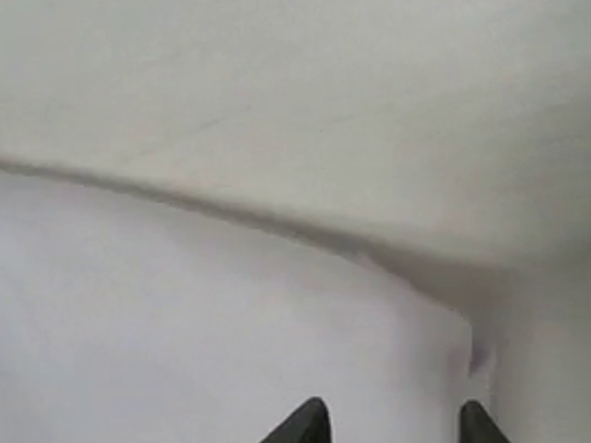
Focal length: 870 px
farther from camera (the point at (x=95, y=285) vs the point at (x=360, y=91)): the point at (x=95, y=285)
the point at (x=239, y=375) vs the point at (x=384, y=261) nearer camera: the point at (x=384, y=261)
range to the point at (x=197, y=9): 20.5 cm
range to the point at (x=455, y=285): 21.1 cm
